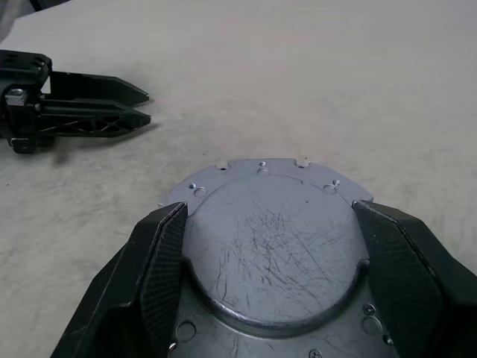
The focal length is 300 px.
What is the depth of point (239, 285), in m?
0.085
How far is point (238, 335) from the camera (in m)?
0.079
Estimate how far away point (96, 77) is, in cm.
23.7
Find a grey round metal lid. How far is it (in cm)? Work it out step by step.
Pixel: (273, 245)
Opposite edges: (184, 241), (363, 241)
Apparent span = 363 - 184 = 179 px
Actual span ≈ 5.8 cm
Distance from the camera = focal length × actual span / apparent span = 300 × 5.8 / 179 = 9.7 cm
